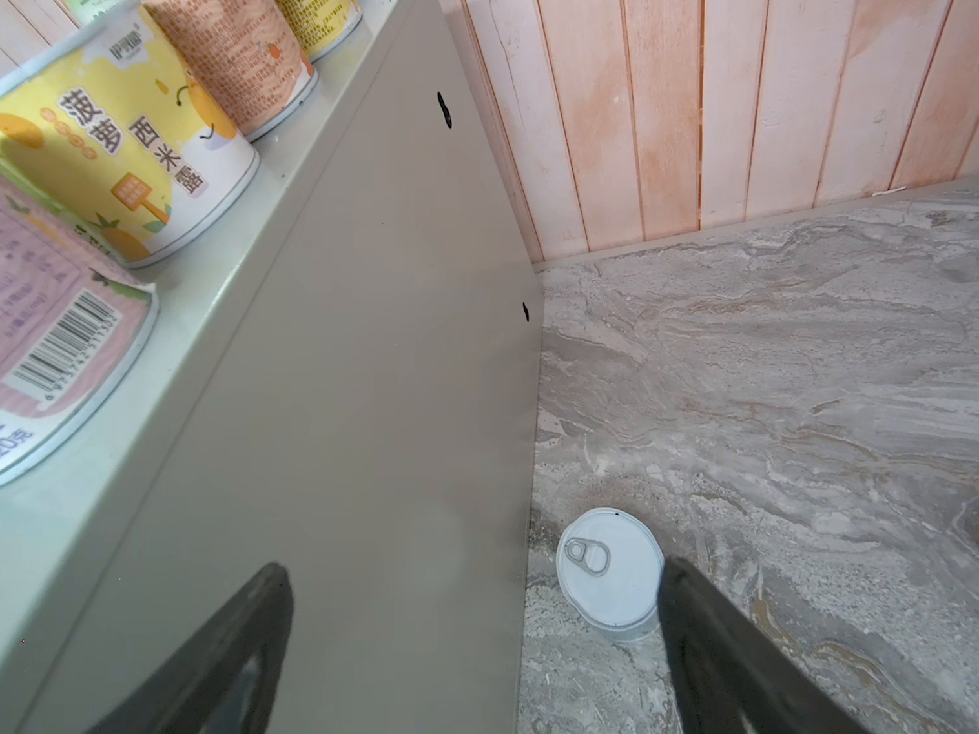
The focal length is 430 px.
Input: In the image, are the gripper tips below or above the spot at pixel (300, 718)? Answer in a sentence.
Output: The gripper tips appear above the spot at pixel (300, 718) in the image.
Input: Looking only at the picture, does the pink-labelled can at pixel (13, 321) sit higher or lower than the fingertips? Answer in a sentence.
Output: The pink-labelled can at pixel (13, 321) is higher in the picture.
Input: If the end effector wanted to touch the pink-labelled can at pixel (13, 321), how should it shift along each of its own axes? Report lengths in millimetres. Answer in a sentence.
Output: Expressed in the hand's own frame, the displacement to the pink-labelled can at pixel (13, 321) is 114 mm left, 42 mm up and 40 mm forward.
